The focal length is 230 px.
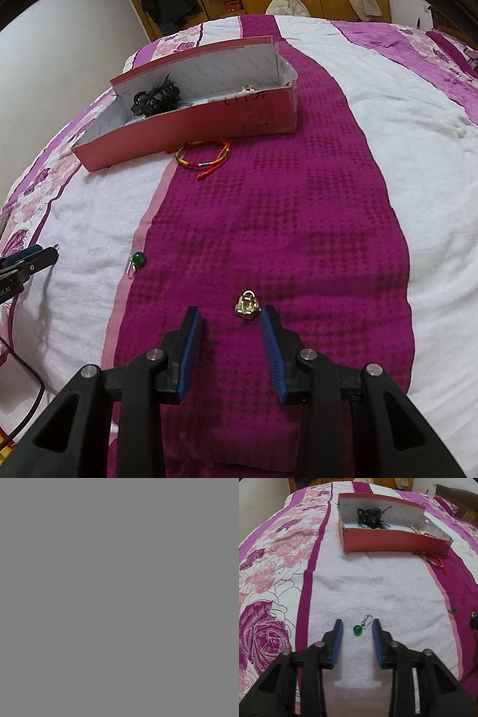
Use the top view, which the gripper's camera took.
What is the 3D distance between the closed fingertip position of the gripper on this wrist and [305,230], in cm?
6.8

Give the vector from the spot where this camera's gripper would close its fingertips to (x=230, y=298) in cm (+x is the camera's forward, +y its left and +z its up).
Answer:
(-0.4, 0.0, 1.3)

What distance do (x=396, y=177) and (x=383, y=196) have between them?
1.09 inches

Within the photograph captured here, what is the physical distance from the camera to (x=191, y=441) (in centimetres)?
8.2

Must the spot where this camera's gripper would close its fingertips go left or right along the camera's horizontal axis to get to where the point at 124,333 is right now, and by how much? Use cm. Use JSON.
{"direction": "left", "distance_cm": 6.9}

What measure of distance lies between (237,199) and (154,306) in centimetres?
9.1

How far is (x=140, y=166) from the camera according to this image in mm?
219

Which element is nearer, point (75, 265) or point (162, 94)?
point (75, 265)

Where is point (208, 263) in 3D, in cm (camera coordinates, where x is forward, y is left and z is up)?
(13.5, 1.8, -1.5)

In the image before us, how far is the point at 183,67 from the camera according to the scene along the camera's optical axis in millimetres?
263

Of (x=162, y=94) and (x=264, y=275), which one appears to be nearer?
(x=264, y=275)

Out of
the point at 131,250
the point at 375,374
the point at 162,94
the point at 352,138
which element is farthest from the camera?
the point at 162,94

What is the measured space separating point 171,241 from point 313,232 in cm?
9.3

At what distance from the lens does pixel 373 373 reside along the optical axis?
0.06 meters

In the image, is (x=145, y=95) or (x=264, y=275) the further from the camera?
(x=145, y=95)

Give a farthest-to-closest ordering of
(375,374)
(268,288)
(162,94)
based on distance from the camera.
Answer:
1. (162,94)
2. (268,288)
3. (375,374)

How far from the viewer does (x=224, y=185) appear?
0.17 meters

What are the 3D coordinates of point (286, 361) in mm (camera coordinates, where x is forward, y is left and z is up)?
(72, -18, -44)

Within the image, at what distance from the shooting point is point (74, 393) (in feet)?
0.15

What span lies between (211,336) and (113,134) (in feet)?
0.74

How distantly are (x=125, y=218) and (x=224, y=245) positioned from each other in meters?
0.10

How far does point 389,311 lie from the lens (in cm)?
9.6

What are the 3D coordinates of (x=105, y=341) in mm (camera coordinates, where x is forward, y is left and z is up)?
(121, 91, -68)

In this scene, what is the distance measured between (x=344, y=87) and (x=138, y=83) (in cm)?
31.5

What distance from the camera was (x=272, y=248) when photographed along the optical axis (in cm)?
13.2

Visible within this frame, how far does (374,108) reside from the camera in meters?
0.20

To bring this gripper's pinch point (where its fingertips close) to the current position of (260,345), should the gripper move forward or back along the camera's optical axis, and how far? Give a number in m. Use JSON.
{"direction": "back", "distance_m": 0.022}
